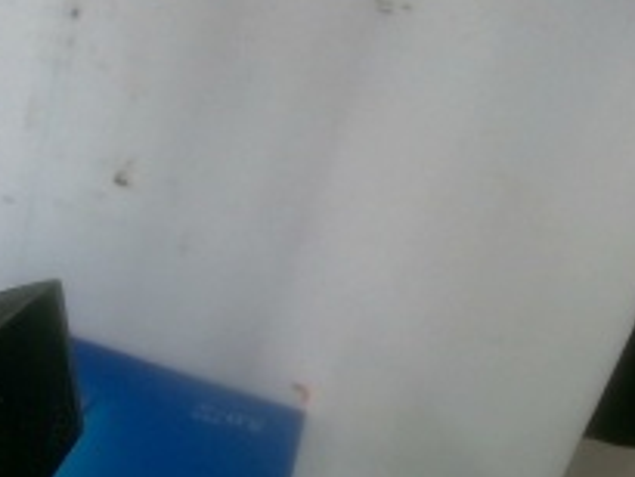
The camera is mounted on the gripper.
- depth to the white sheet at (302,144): 0.315 metres
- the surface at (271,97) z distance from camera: 0.311 metres
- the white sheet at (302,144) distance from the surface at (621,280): 0.166 metres
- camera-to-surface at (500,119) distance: 0.306 metres
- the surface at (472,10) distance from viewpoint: 0.297 metres
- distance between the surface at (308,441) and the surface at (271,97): 0.175 metres
